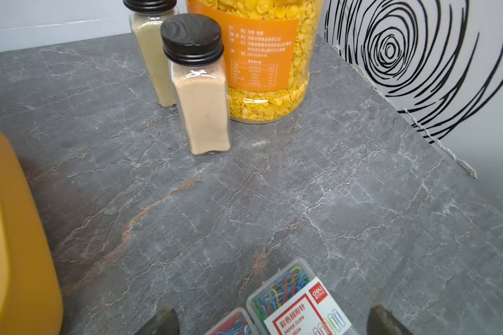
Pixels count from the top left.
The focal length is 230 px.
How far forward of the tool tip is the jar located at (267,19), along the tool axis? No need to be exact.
15 centimetres

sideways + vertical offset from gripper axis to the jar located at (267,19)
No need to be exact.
left: 1 centimetre / up: 12 centimetres

